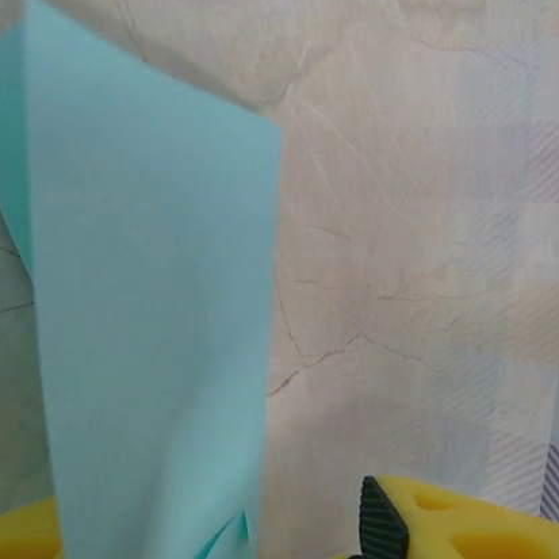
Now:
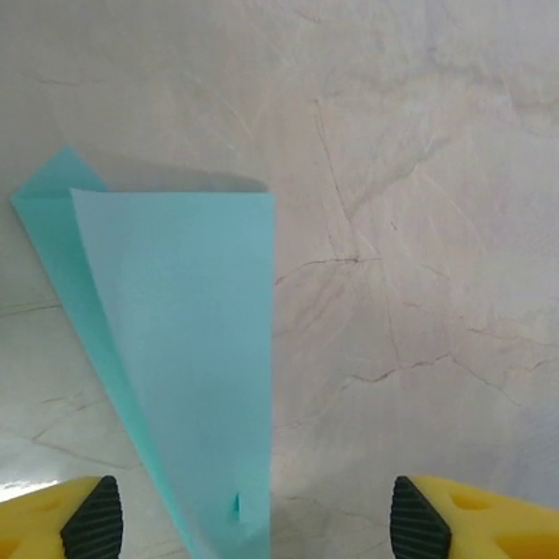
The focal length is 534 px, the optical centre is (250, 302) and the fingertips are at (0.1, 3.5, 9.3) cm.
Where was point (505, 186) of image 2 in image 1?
[400, 112]
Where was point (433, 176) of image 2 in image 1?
[313, 101]
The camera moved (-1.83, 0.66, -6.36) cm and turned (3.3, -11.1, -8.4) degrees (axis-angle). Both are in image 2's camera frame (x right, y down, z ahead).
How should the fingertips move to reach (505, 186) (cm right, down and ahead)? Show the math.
Match in image 1: (400, 112)
Lens distortion: small
Corrected for the turn = (400, 112) rotated by (-3.3, 11.1, 8.4) degrees = (542, 165)
Shift in x = 542 - 505 = 37 px
Pixels from centre = 542 - 250 = 292 px
Depth = (focal length * move right - pixels from centre * move ahead) / shift = (534 * (-1.83) - 292 * (-6.36)) / 37 = (-977.22 - (-1857.12)) / 37 = 879.9 / 37 = 23.8 cm
Right of the camera = (x - centre x) * depth / focal length = (505 - 250) * 23.8 / 534 = 11.4 cm
Down from the camera = (y - centre y) * depth / focal length = (186 - 302) * 23.8 / 534 = -5.2 cm
From the fingertips = (right, down, depth) - fingertips = (11.4, -5.2, 23.8) - (0.1, 3.5, 9.3) = (11.3, -8.7, 14.5) cm
Between the fingers? no
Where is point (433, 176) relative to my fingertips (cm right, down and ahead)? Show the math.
Match in image 1: (313, 101)
Lens distortion: small
Corrected for the turn = (313, 101) rotated by (-3.3, 11.1, 8.4) degrees = (447, 146)
Shift in y = 146 - 176 = -30 px
Pixels from centre = 146 - 302 = -156 px
Depth = (focal length * move down - pixels from centre * move ahead) / shift = (534 * 0.66 - (-156) * (-6.36)) / (-30) = (352.44 - 992.16) / (-30) = -639.72 / (-30) = 21.3 cm
Right of the camera = (x - centre x) * depth / focal length = (433 - 250) * 21.3 / 534 = 7.3 cm
Down from the camera = (y - centre y) * depth / focal length = (176 - 302) * 21.3 / 534 = -5.0 cm
From the fingertips = (right, down, depth) - fingertips = (7.3, -5.0, 21.3) - (0.1, 3.5, 9.3) = (7.2, -8.5, 12.0) cm
Between the fingers? no
